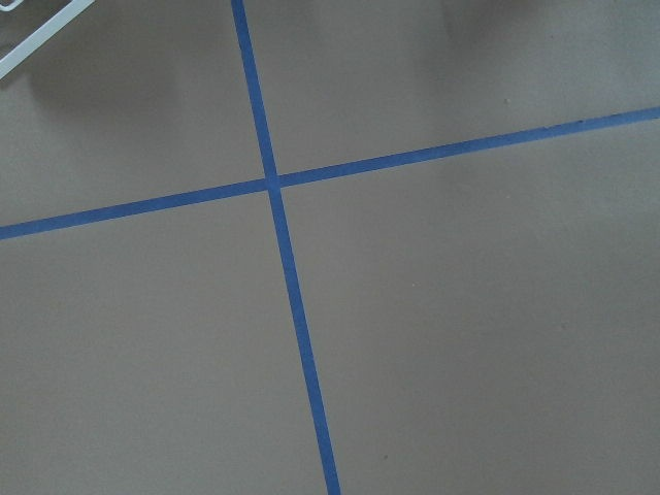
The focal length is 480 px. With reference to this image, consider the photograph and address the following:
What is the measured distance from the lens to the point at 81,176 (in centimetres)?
39.0

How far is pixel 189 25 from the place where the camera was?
40.5 cm

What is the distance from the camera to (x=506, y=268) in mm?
400

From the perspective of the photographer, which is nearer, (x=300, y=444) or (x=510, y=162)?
(x=300, y=444)

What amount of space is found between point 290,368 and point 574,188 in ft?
0.930

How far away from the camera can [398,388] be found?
389 millimetres

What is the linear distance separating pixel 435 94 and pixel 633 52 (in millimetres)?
184

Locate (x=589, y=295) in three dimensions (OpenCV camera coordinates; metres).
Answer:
(0.216, 0.038, 0.400)

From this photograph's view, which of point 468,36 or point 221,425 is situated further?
point 468,36

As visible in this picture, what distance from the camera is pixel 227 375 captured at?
38.3 cm

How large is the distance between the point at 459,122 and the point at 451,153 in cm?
2.8

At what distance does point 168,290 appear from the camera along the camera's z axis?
38.6 cm

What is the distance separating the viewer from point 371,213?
39.9 cm

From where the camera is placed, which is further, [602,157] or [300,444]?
[602,157]

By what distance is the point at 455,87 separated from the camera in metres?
0.412

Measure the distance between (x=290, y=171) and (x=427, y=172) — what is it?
11.5 centimetres

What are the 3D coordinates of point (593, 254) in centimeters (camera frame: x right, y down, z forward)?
(22.1, 0.3, 40.3)

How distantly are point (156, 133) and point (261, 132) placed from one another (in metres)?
0.086

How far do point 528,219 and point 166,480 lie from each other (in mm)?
361

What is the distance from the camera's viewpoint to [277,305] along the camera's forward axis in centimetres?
38.9

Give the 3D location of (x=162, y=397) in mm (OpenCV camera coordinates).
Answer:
(-133, 117, 380)
